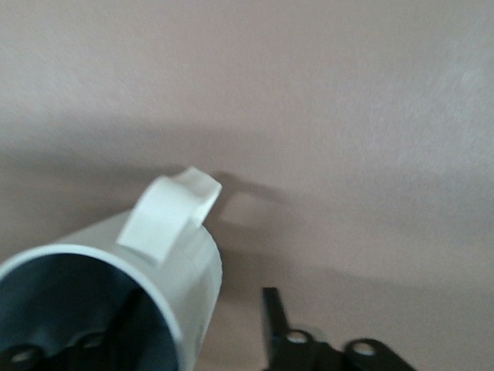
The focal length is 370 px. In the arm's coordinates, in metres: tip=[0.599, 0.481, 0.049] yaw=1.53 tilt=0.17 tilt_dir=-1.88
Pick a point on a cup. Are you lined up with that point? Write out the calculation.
Cup: at (161, 269)
Going straight down, the gripper lands at: (205, 304)
Offset right in the image ≈ -0.009 m
Offset up in the image ≈ 0.026 m
Image right, in the arm's axes = (cos(yaw), sin(yaw)) = (cos(1.53), sin(1.53)) = (0.041, 0.999)
Image up, in the arm's axes = (-sin(yaw), cos(yaw)) = (-0.999, 0.041)
Move = offset right · image right + offset up · image up = -0.009 · (0.041, 0.999) + 0.026 · (-0.999, 0.041) = (-0.026, -0.008) m
Target = tip + move = (0.599, 0.481) + (-0.026, -0.008) = (0.573, 0.473) m
Length of the move = √((-0.026)² + (-0.008)²) = 0.027 m
Lined up (within 0.02 m)? 0.027 ≥ 0.02, so no
